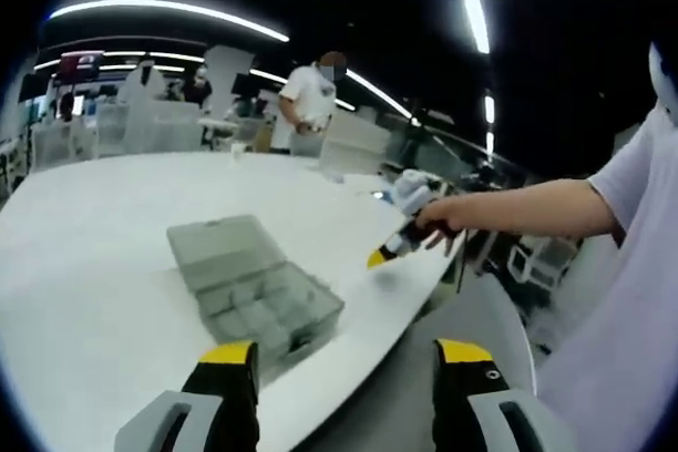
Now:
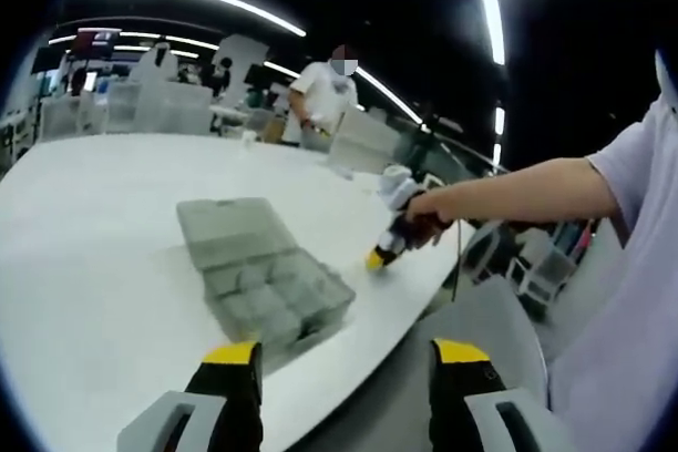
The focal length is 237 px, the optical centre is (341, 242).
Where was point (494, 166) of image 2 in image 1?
[488, 155]
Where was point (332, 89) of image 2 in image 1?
[320, 93]
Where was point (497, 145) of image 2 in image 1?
[490, 134]
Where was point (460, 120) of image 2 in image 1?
[450, 111]
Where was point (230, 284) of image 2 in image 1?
[222, 303]
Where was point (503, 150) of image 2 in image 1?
[496, 138]
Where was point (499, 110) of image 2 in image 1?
[488, 99]
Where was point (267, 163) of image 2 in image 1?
[258, 174]
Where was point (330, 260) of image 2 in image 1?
[319, 272]
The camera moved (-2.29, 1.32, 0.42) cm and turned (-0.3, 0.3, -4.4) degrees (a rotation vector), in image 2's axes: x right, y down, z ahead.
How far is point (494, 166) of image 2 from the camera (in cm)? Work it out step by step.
Same point in image 1: (488, 155)
Lens distortion: too large to triangulate
Depth by eye ≈ 435.5 cm
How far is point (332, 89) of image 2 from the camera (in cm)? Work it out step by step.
Same point in image 1: (320, 93)
Lens distortion: too large to triangulate
Depth by eye ≈ 137.3 cm
